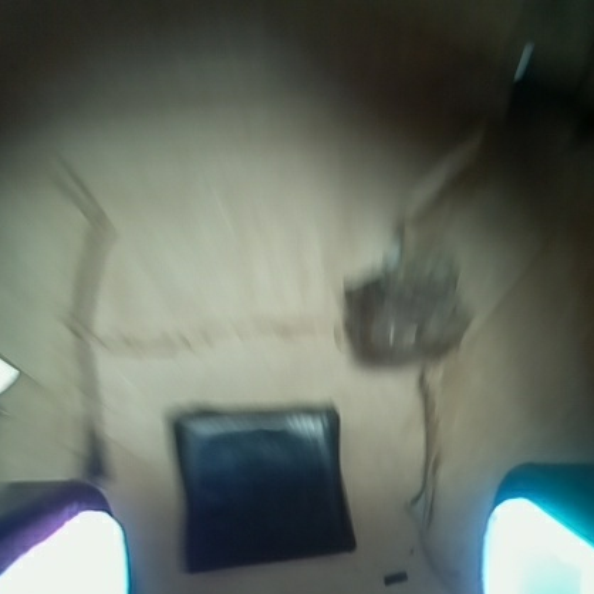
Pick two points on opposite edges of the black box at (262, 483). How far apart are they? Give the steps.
Real size ≈ 4.8 cm
Edge pixels: (183, 492), (342, 476)
Size in pixels = sqrt((342 - 183)^2 + (492 - 476)^2) = 160 px
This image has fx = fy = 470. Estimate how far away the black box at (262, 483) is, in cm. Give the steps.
Distance from the camera = focal length * real size / size in pixels = 470 * 4.8 / 160 = 14.1 cm
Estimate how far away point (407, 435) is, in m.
0.148
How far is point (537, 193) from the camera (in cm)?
15.2
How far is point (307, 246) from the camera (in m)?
0.154
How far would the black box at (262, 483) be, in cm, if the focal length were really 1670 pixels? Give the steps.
Distance from the camera = focal length * real size / size in pixels = 1670 * 4.8 / 160 = 50.1 cm
